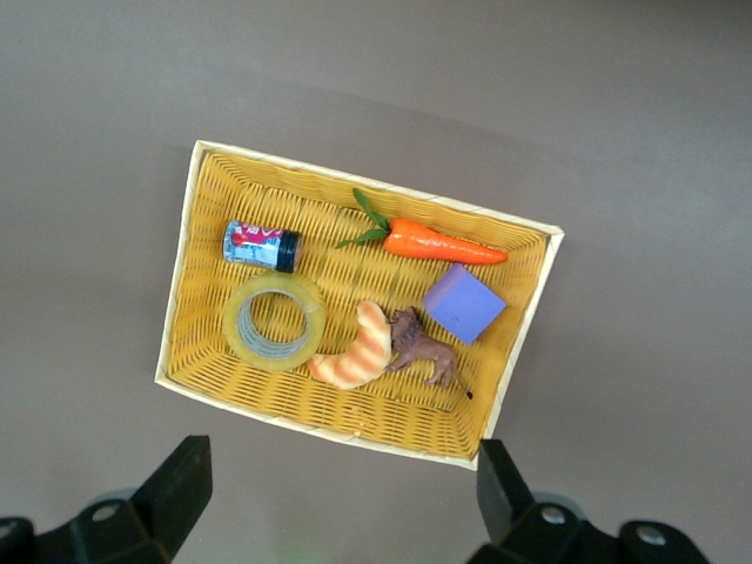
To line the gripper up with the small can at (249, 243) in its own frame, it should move 4.9 in to the left and 2.5 in up.
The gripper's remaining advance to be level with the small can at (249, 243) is 13.3 in.
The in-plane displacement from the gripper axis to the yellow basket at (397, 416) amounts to 1.5 in to the right and 5.7 in down.
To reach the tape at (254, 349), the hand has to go left.
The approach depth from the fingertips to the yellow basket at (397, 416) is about 14.7 in.
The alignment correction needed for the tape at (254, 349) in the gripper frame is 5.0 in to the left and 2.2 in down.
